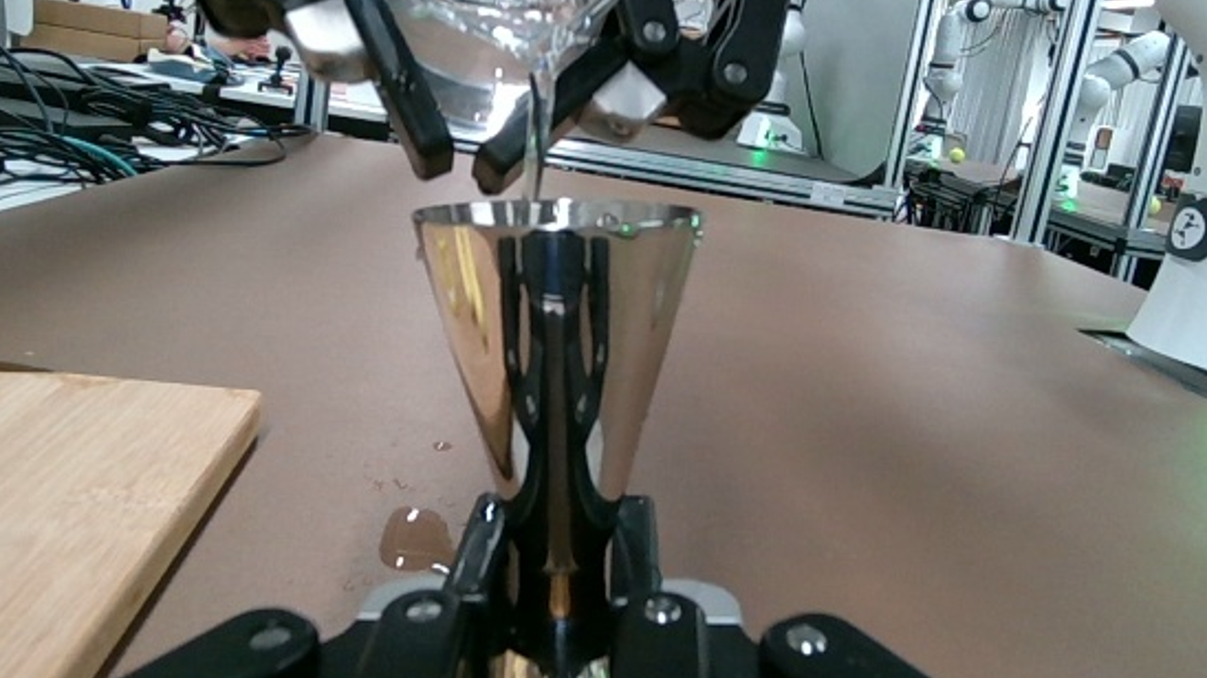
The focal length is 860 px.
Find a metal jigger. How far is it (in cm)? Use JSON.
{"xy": [558, 291], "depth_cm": 12.4}
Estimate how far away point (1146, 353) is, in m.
0.79
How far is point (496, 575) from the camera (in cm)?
13.7
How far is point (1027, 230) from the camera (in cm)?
143.4
